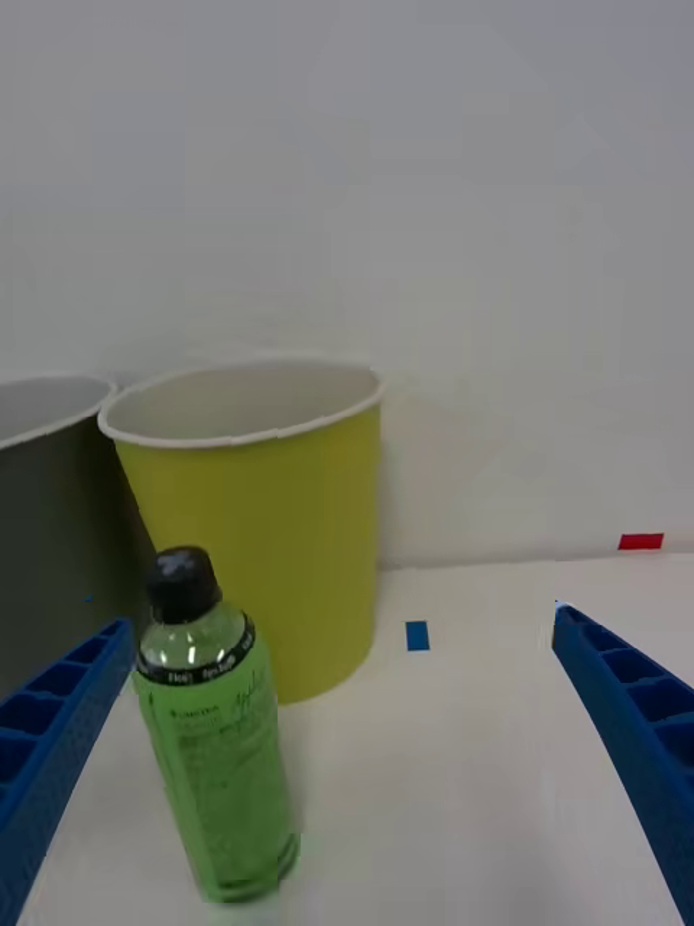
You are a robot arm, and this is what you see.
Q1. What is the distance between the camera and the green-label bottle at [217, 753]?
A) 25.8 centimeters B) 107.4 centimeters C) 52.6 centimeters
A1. A

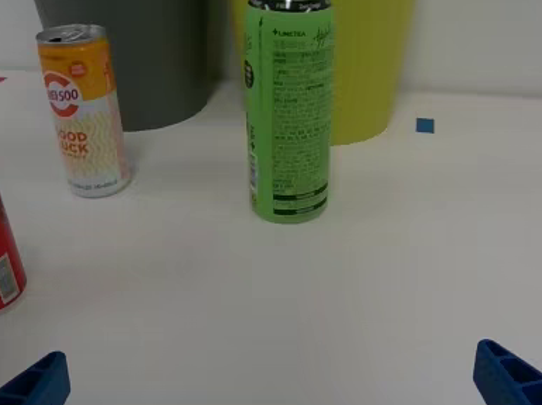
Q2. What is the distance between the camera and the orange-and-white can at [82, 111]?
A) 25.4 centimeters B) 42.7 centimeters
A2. B

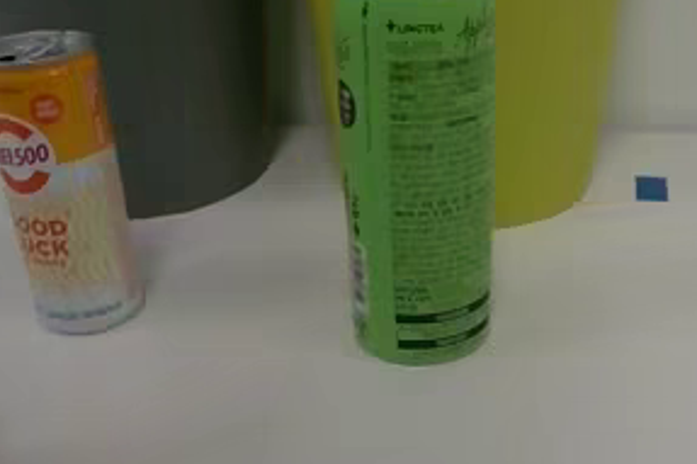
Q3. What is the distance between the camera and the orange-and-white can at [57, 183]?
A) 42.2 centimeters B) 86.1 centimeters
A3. A

